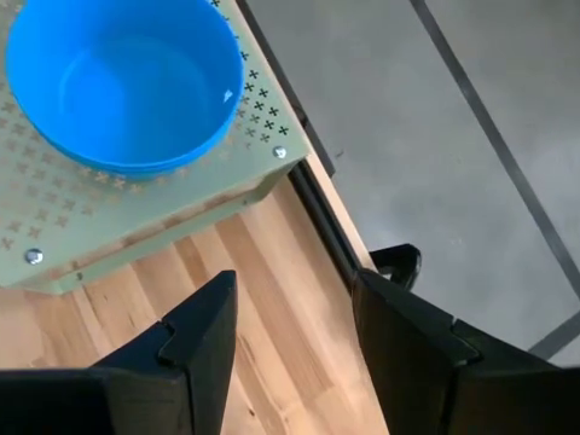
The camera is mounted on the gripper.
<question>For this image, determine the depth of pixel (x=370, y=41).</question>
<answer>approximately 1621mm</answer>
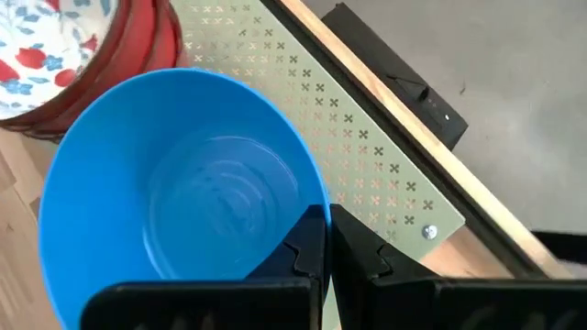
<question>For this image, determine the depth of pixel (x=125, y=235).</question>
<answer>approximately 144mm</answer>
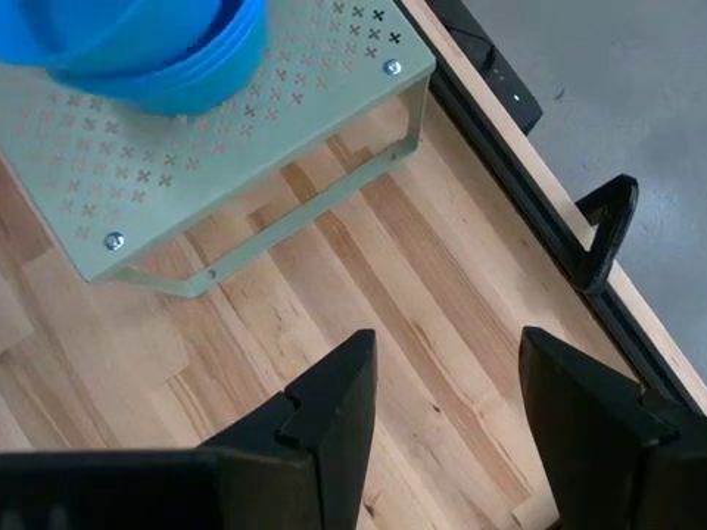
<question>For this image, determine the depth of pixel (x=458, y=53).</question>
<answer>approximately 404mm</answer>
